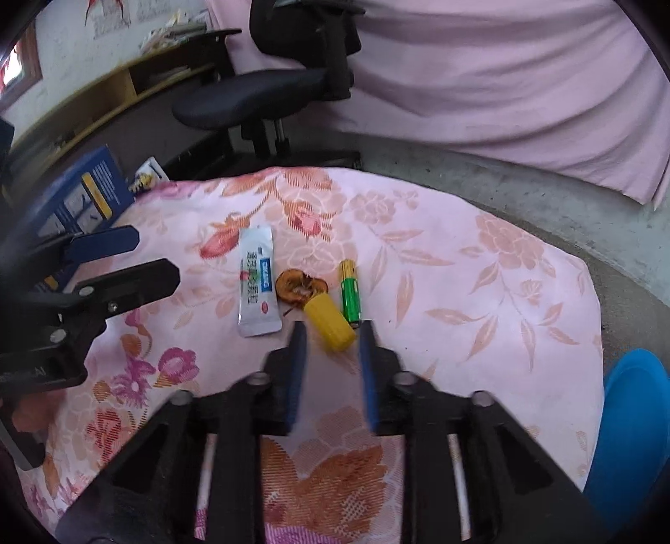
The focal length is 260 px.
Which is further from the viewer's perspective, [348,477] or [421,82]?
[421,82]

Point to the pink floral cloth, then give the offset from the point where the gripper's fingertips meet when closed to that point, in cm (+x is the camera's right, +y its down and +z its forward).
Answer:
(461, 272), offset (8.3, -3.2, 2.1)

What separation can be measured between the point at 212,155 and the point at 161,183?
3.917 ft

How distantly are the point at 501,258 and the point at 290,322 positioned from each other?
0.482ft

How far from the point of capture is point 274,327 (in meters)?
0.131

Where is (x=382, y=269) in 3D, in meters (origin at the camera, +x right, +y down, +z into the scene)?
(0.032, 0.002, 0.158)

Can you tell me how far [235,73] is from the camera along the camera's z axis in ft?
2.407

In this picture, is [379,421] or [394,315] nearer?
[379,421]

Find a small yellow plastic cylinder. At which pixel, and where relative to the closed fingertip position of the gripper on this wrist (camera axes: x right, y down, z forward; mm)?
(329, 320), offset (-2, -9, -2)

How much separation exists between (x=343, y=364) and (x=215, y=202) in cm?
17.3

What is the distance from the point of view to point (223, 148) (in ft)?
4.219

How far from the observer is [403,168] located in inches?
39.48

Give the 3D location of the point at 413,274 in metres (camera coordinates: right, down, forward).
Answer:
(0.051, 0.005, 0.154)

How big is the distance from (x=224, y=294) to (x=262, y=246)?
0.043 metres

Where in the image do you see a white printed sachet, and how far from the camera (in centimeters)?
(256, 281), 14.9 centimeters

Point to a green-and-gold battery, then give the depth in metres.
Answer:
[350, 291], 0.146 metres

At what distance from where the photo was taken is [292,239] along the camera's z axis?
0.176 m

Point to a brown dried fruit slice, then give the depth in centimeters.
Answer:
(300, 289), 14.8 centimeters

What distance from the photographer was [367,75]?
68.7 cm

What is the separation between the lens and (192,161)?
1134 millimetres

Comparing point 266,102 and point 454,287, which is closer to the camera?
point 454,287

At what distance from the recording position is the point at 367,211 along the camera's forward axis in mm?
185
